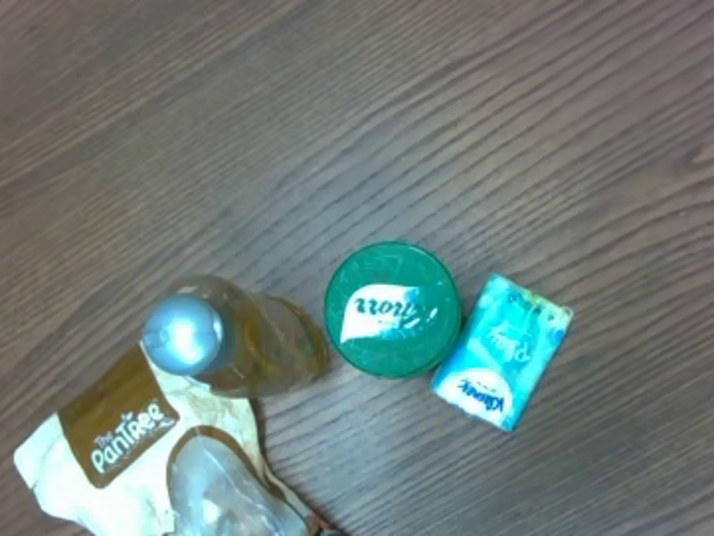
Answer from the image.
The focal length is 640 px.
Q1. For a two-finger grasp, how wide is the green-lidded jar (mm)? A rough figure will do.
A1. ~63 mm

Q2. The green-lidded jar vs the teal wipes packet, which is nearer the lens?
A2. the green-lidded jar

